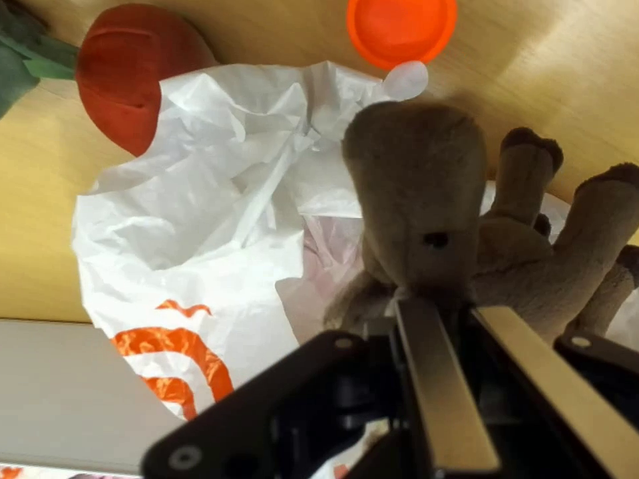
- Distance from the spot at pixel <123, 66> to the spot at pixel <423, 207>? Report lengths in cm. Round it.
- 20 centimeters
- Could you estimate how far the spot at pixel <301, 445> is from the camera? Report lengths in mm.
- 103 millimeters
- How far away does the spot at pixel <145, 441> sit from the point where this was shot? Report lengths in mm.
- 459 millimeters
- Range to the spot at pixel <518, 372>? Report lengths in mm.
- 101 millimeters
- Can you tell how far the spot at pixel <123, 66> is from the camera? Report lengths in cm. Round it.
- 26 centimeters
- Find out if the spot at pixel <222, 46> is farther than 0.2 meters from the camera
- Yes
